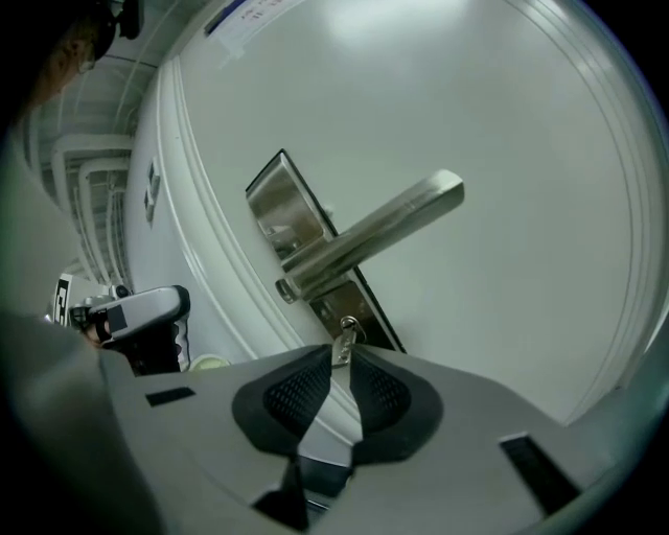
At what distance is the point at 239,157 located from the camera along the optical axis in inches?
6.31

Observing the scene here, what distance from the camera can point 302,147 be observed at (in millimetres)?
135

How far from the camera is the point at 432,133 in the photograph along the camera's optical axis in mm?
97

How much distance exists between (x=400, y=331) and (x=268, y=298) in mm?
173

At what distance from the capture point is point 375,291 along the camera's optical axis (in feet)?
0.495

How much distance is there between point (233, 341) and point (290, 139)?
0.367m

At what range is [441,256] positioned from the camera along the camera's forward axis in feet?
0.405

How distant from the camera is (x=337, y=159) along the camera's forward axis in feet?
0.424

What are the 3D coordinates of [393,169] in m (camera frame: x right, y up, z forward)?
(0.048, 0.082, 0.117)

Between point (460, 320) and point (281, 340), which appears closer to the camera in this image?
point (460, 320)

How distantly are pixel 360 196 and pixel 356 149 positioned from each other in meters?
0.043

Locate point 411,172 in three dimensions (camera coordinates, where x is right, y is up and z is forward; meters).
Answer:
(0.062, 0.078, 0.113)

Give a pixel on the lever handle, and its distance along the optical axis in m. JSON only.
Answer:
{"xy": [367, 235], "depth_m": 0.075}

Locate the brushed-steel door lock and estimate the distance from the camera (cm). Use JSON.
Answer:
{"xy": [362, 308], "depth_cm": 15.0}

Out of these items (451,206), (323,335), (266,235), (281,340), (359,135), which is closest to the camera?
(451,206)

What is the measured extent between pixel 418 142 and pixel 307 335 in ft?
0.812

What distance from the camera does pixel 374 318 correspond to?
5.83 inches

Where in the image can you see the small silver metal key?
(346, 336)

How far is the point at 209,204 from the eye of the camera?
193mm

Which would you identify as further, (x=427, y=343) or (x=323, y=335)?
(x=323, y=335)
